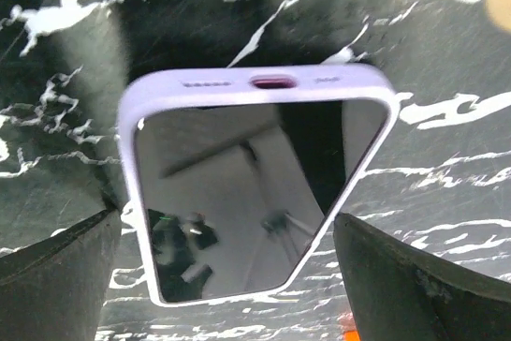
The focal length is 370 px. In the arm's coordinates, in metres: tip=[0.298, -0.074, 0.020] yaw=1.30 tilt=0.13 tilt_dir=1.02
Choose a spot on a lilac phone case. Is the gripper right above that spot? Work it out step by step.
Lilac phone case: pixel (172, 89)
Spot straight below the gripper: (226, 219)
Gap right in the picture: about -0.014 m
Gap up in the picture: about 0.073 m
Picture right, in the arm's axes = (cos(yaw), sin(yaw)) = (cos(1.30), sin(1.30)) = (0.267, 0.964)
Picture up, in the arm's axes = (-sin(yaw), cos(yaw)) = (-0.964, 0.267)
Move = gap right * picture right + gap up * picture up = -0.014 * (0.267, 0.964) + 0.073 * (-0.964, 0.267) = (-0.074, 0.006) m
Target = tip + move = (0.298, -0.074) + (-0.074, 0.006) = (0.224, -0.068) m
Length of the move = sqrt((-0.074)^2 + 0.006^2) = 0.074 m
Lined up (within 0.02 m)? 0.074 >= 0.02, so no
